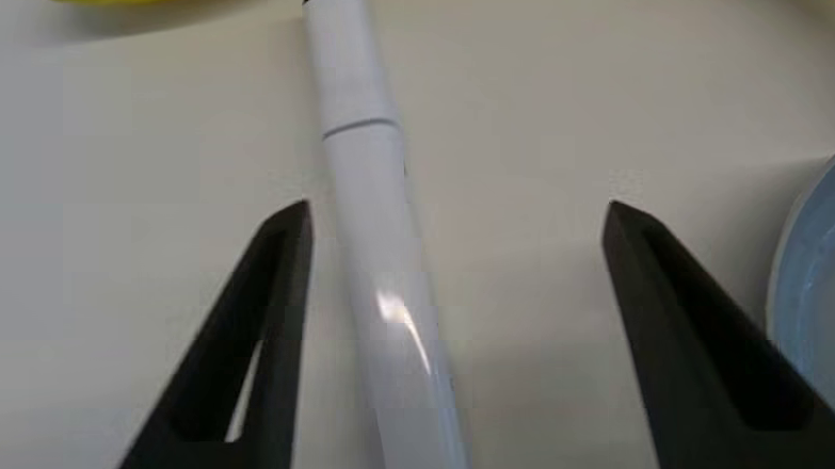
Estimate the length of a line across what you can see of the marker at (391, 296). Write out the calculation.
True span ≈ 1.7 cm
Edges: (352, 305), (430, 289)
Span in the image = sqrt((430 - 352)^2 + (305 - 289)^2) = 80 px
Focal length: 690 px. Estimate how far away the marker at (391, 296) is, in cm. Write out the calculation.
Distance from the camera = focal length * true span / span in the image = 690 * 1.7 / 80 = 14.7 cm
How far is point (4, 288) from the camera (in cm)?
16.3
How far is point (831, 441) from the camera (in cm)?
8.2
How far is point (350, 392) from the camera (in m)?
0.152
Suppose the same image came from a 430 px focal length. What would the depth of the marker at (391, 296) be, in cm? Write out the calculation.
Distance from the camera = focal length * true span / span in the image = 430 * 1.7 / 80 = 9.1 cm
